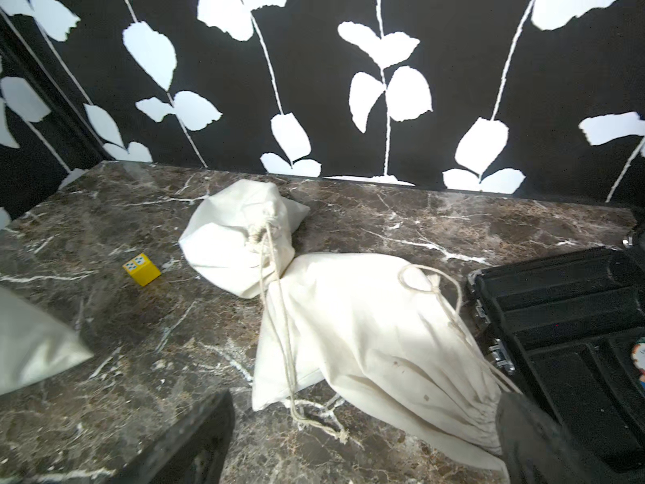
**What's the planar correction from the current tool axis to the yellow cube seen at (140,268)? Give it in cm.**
Left 32.2 centimetres / down 11.0 centimetres.

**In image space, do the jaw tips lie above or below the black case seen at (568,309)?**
Below.

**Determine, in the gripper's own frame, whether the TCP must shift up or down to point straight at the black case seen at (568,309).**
Down.

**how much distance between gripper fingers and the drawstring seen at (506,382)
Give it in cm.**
13.7 centimetres.

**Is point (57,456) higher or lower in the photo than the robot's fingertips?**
Lower.

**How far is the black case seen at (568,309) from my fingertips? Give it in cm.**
32.6 centimetres.

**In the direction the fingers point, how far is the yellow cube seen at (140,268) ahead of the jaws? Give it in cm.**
27.3 centimetres.

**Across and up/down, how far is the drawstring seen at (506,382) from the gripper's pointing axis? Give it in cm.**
Right 9.8 centimetres / down 7.1 centimetres.

